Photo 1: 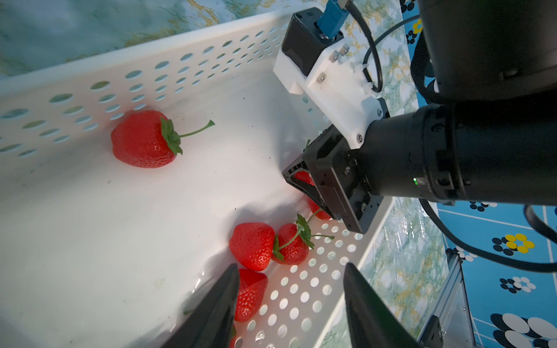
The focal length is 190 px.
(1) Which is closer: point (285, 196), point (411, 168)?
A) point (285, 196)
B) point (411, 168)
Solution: B)
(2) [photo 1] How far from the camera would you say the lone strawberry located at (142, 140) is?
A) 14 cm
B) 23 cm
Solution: A)
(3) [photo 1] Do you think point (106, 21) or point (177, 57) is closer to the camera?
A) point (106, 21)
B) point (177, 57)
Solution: B)
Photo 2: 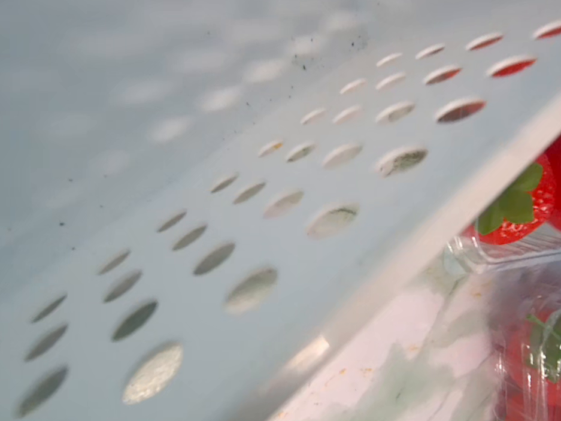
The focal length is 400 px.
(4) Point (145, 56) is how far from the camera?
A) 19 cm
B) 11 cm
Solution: B)
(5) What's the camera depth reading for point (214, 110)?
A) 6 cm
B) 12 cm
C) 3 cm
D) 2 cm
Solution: B)
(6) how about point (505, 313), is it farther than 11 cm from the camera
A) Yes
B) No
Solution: A)
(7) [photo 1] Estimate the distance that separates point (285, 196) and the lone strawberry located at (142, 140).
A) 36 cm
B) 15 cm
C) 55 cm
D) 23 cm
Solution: B)
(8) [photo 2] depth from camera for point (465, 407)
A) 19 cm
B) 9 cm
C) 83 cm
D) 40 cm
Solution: A)
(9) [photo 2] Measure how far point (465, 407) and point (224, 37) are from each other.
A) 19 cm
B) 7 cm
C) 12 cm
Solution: A)
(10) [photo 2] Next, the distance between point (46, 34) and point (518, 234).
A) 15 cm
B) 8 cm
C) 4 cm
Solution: A)
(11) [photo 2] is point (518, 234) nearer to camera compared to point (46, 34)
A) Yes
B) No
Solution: B)
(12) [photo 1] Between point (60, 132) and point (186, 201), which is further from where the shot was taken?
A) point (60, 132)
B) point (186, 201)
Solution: B)
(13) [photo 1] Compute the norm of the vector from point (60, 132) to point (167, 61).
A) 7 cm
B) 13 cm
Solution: A)
